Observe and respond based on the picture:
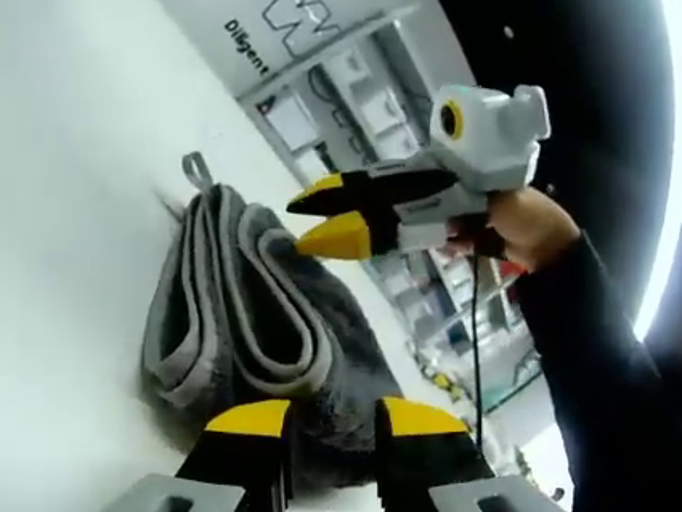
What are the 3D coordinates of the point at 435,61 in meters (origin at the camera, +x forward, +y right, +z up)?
(2.678, 0.879, 1.771)

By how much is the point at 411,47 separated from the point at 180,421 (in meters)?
2.44

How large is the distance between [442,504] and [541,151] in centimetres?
351.6

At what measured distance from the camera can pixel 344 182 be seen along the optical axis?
27.2 centimetres

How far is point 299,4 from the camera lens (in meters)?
2.12

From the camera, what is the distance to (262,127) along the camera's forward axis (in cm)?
218.3

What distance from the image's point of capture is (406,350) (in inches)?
45.25

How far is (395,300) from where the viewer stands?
3.45m

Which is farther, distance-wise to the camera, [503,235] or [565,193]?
[565,193]

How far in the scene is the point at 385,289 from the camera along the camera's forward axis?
10.944 feet

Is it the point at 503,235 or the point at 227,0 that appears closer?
the point at 503,235

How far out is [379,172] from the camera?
280 millimetres

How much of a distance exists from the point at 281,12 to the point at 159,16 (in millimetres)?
1964

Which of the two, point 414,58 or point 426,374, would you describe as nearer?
point 426,374

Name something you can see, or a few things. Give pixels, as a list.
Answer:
- folded grey towel (247,308)
- dark sleeve (599,365)

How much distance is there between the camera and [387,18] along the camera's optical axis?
1.82m

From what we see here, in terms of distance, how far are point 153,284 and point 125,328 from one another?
0.04 meters

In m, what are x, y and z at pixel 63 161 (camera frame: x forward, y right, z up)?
(0.138, -0.155, 0.052)
